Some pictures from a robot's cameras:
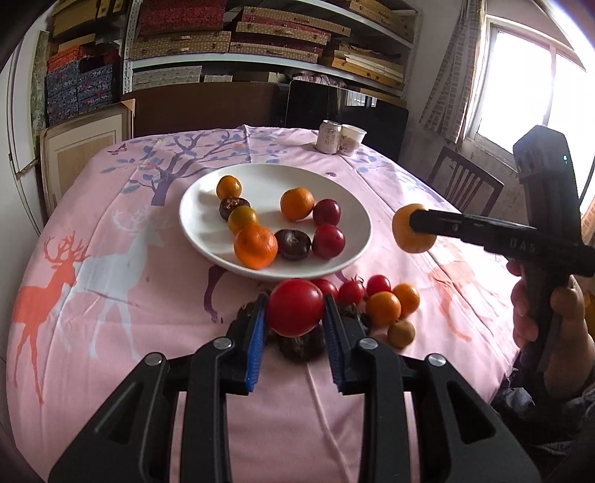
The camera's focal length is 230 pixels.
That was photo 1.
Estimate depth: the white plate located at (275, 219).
31.7 cm
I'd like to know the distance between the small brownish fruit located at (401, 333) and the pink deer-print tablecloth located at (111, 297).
29.6 cm
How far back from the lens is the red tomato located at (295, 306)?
10.9 cm
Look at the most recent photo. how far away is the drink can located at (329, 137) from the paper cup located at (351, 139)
6.6 cm
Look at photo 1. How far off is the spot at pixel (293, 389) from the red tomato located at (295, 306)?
9.9 cm
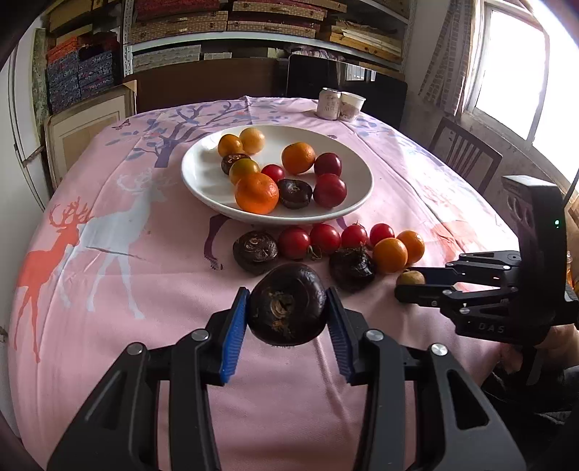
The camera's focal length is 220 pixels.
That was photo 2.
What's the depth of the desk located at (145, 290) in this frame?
16.3 cm
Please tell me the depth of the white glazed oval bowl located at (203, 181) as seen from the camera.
26.1 cm
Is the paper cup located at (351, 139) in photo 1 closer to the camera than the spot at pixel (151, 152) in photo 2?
no
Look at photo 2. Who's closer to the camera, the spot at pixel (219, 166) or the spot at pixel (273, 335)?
the spot at pixel (273, 335)
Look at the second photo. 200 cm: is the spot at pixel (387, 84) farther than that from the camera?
no
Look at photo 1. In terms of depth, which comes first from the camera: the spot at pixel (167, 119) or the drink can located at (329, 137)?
the drink can located at (329, 137)
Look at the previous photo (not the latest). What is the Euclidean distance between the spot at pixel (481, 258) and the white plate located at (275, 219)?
41.6 cm
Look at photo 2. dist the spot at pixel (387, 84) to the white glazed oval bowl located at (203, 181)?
159.7 cm
